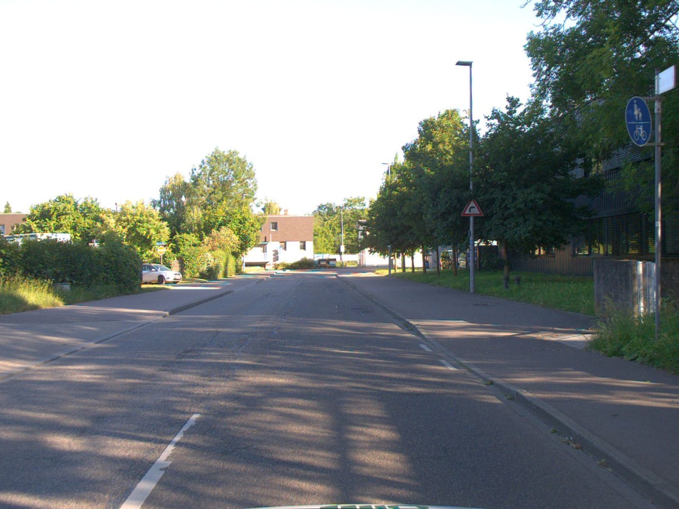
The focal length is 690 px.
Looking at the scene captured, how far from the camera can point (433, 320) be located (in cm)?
1501

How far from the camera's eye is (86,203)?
56.9m

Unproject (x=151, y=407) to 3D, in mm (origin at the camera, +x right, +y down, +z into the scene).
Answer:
(-1854, 1434, 6750)

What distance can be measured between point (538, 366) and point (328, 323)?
7.11 m

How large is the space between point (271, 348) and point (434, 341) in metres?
3.08

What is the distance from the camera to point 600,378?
781cm

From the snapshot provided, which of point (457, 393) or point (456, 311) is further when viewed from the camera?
point (456, 311)

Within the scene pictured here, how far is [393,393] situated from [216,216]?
63.9 m

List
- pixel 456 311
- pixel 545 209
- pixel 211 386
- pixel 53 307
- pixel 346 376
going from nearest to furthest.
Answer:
pixel 211 386
pixel 346 376
pixel 456 311
pixel 53 307
pixel 545 209

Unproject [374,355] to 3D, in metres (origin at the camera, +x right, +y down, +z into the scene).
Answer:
(0.54, 1.46, 10.44)

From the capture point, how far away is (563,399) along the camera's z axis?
263 inches

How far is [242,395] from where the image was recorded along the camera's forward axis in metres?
7.25

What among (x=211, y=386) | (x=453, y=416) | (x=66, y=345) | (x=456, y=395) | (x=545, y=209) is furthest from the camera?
(x=545, y=209)

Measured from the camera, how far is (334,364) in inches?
369

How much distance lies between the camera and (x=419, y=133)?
37.6m

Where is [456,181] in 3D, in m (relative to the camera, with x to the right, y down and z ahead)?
(4.70, -2.81, 27.52)

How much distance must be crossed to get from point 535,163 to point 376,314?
1084 cm

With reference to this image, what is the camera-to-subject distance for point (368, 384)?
26.0 feet

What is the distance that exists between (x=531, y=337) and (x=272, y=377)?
585 cm

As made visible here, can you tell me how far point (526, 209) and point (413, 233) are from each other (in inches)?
733

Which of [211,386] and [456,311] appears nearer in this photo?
[211,386]

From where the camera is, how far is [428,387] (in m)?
7.72

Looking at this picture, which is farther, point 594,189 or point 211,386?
point 594,189
